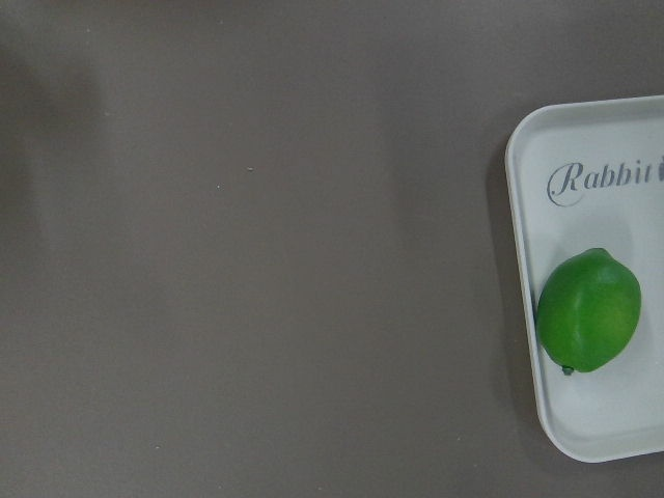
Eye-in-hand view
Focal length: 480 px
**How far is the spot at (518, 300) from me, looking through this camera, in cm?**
It's roughly 30.5 centimetres from the lens.

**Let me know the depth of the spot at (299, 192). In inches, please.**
Around 11.6 inches.

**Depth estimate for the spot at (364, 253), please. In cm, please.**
That's 29.7 centimetres.

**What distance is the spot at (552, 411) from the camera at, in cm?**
30.2 centimetres or so.

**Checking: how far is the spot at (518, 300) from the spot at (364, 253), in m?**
They're about 0.102 metres apart.

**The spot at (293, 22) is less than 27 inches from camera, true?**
Yes.

